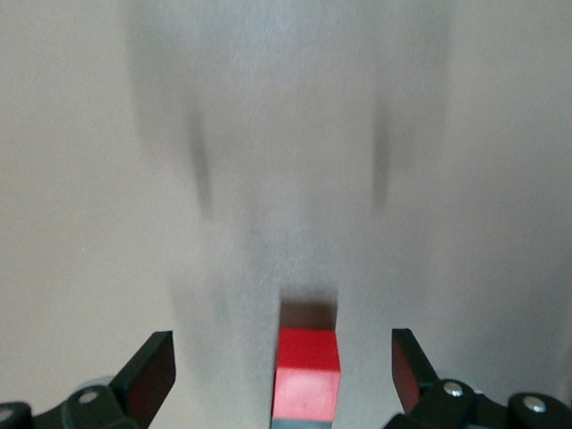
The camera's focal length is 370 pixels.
The Euclidean distance from the gripper fingertips to the red cube at (x=308, y=369) is 44mm.
